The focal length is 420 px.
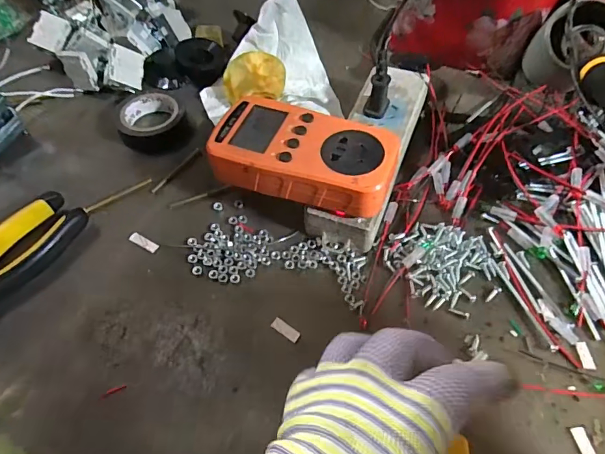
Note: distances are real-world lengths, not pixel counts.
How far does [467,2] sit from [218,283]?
335 millimetres

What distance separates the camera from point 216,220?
0.336 m

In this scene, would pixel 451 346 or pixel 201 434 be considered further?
pixel 451 346

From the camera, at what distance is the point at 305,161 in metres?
0.281

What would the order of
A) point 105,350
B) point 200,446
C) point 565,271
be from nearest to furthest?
point 200,446 < point 105,350 < point 565,271

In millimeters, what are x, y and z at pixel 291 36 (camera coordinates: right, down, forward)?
(-10, -186, 411)

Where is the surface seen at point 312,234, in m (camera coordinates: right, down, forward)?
(0.008, 0.006, 0.320)

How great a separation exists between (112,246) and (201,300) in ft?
0.273

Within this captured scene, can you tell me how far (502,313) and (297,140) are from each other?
186 millimetres

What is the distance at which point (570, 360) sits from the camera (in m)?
0.274

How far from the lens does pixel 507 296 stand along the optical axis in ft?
0.982

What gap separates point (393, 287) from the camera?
11.78 inches

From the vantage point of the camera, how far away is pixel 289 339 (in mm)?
279

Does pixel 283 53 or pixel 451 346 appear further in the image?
pixel 283 53

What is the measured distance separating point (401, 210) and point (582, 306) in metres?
0.141

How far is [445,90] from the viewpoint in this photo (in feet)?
1.388

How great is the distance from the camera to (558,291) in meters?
0.301

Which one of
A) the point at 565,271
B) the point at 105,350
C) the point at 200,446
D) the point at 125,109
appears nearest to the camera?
the point at 200,446

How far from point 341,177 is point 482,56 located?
0.252 metres

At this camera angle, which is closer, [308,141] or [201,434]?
[201,434]

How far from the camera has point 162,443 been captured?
0.247 m

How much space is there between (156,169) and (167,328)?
0.143 m

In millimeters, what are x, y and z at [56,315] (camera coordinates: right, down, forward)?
(-166, 60, 285)
